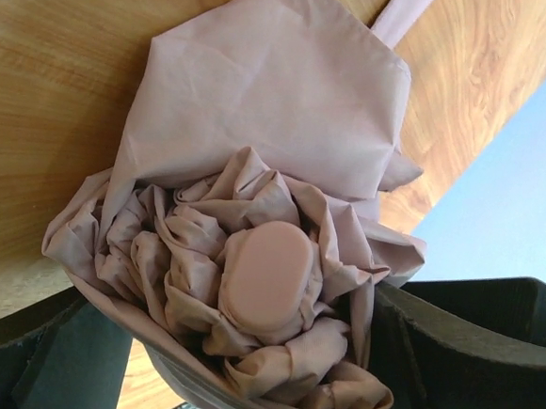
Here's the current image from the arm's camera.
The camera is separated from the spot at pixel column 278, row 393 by 87 mm.
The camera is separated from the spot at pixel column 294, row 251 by 87 mm.
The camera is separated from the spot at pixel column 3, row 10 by 66 mm.
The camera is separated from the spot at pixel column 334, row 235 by 94 mm.
